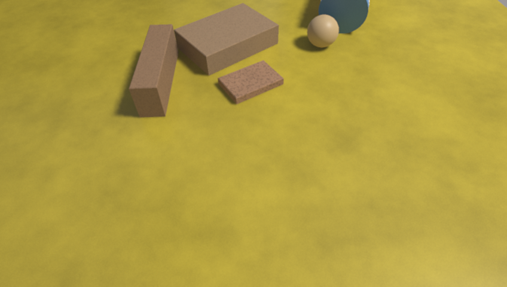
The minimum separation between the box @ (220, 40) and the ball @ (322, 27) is 3.6 cm.
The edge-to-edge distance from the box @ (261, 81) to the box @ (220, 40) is 2.0 cm.
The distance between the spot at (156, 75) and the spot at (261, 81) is 11.4 cm.
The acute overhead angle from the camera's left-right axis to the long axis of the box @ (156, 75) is 88°.
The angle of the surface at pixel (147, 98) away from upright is 0°.
